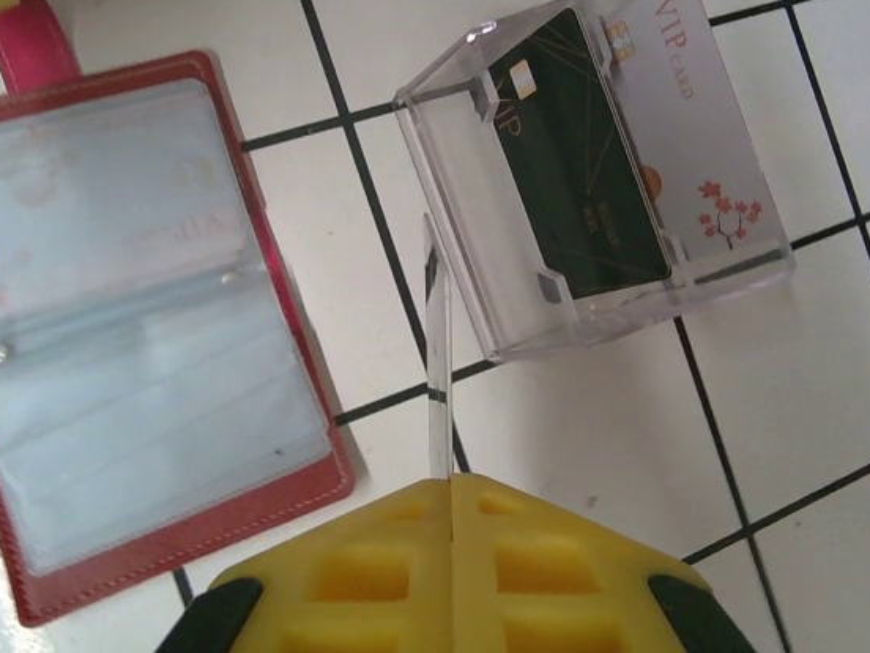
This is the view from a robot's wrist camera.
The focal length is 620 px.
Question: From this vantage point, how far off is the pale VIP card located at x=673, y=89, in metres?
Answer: 0.191 m

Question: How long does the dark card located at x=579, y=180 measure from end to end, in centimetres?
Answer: 8.4 cm

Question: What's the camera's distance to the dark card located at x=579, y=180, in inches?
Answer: 7.8 in

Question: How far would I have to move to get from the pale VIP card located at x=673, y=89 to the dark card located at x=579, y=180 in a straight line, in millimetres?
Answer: 40 mm

